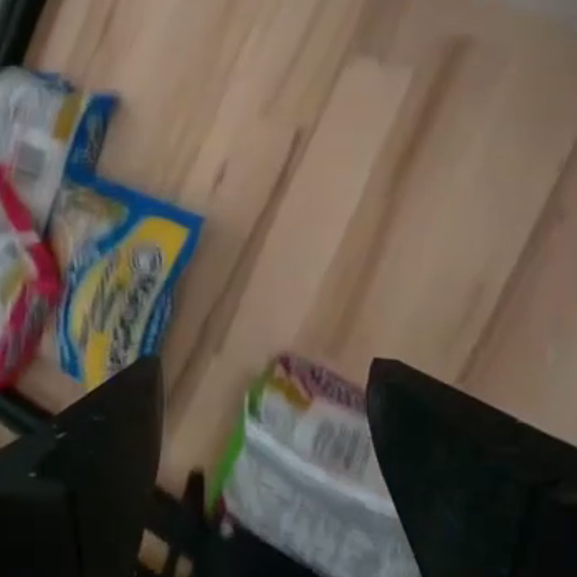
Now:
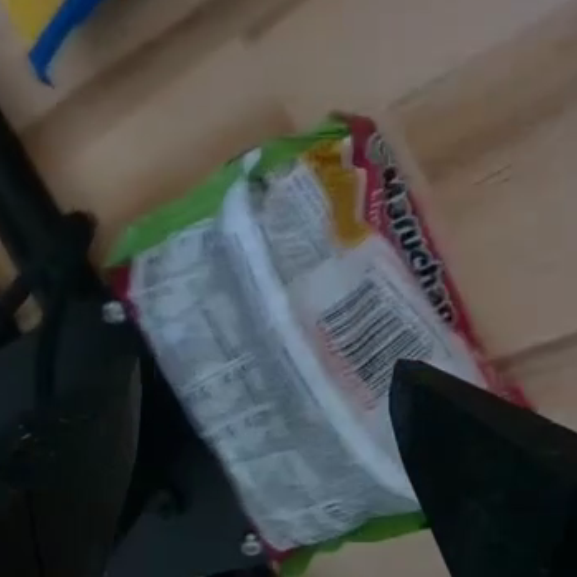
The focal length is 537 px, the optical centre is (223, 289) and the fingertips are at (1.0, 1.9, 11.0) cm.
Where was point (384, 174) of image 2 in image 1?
[304, 371]
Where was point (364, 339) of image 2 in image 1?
[337, 447]
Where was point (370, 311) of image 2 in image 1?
[331, 433]
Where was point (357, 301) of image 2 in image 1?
[323, 432]
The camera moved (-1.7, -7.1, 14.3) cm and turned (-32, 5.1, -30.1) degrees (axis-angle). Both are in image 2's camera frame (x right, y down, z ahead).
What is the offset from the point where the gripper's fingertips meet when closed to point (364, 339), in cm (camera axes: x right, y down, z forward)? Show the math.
Match in image 1: (337, 447)
Lens distortion: small
Without the rotation = (337, 447) rotated by (32, -5.1, 30.1) degrees = (273, 175)
Parallax in y = 175 - 339 = -164 px
Pixels from centre = 175 - 289 = -114 px
Depth = (focal length * move down - pixels from centre * move ahead) / parallax = (537 * (-7.1) - (-114) * 14.3) / (-164) = (-3812.7 - (-1630.2)) / (-164) = -2182.5 / (-164) = 13.3 cm
Right of the camera = (x - centre x) * depth / focal length = (364 - 223) * 13.3 / 537 = 3.5 cm
Down from the camera = (y - centre y) * depth / focal length = (339 - 289) * 13.3 / 537 = 1.2 cm
Offset = (right, down, depth) - fingertips = (3.5, 1.2, 13.3) - (1.0, 1.9, 11.0) = (2.5, -0.7, 2.3) cm
Between the fingers? no
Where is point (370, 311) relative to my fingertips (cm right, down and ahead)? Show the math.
Match in image 1: (331, 433)
Lens distortion: small
Without the rotation = (331, 433) rotated by (32, -5.1, 30.1) degrees = (275, 161)
Parallax in y = 161 - 311 = -150 px
Pixels from centre = 161 - 289 = -128 px
Depth = (focal length * move down - pixels from centre * move ahead) / parallax = (537 * (-7.1) - (-128) * 14.3) / (-150) = (-3812.7 - (-1830.4)) / (-150) = -1982.3 / (-150) = 13.2 cm
Right of the camera = (x - centre x) * depth / focal length = (370 - 223) * 13.2 / 537 = 3.6 cm
Down from the camera = (y - centre y) * depth / focal length = (311 - 289) * 13.2 / 537 = 0.5 cm
Offset = (right, down, depth) - fingertips = (3.6, 0.5, 13.2) - (1.0, 1.9, 11.0) = (2.6, -1.4, 2.2) cm
Between the fingers? no
